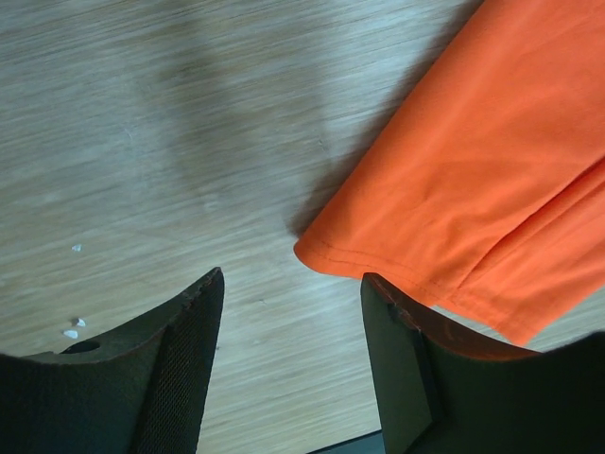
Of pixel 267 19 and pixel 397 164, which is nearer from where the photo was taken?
pixel 267 19

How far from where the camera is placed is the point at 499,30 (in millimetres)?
139

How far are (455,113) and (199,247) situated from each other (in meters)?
0.130

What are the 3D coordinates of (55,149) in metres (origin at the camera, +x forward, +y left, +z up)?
(0.135, 0.091, 0.029)

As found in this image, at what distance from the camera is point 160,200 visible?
0.517ft

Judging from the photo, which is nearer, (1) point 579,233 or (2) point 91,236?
(2) point 91,236

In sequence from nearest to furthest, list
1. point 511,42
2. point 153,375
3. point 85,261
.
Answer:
point 153,375
point 511,42
point 85,261

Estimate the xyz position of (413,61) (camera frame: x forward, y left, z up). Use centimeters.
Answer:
(14.3, -4.3, 6.5)

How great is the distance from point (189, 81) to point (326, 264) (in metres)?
0.102

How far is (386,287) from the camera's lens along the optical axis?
120 mm

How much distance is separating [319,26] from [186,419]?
0.129 metres

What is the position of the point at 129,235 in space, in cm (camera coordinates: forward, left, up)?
(16.6, 7.8, -0.3)

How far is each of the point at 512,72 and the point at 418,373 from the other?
0.134 meters

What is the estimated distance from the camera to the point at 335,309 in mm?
231

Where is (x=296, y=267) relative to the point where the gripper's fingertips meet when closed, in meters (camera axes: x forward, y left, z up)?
(0.051, 0.000, -0.002)

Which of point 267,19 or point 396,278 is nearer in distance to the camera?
point 267,19

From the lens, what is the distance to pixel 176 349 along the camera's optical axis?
8.8cm

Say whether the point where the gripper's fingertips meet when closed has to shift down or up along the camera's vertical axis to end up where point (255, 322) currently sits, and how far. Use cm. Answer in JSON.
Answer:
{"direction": "down", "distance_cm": 3.7}

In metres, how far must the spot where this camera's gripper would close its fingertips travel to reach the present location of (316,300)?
0.077

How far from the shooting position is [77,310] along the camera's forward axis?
0.187 meters

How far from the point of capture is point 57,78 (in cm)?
12.1

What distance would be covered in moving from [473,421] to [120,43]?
5.49 inches

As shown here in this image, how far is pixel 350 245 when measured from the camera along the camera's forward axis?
7.27 inches

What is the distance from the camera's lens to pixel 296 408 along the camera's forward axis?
30.4 centimetres

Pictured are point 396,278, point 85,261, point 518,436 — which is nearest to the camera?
point 518,436

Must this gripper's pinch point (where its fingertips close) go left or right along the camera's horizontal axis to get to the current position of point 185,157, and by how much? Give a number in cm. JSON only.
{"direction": "left", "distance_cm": 4.4}

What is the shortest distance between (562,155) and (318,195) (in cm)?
12.4
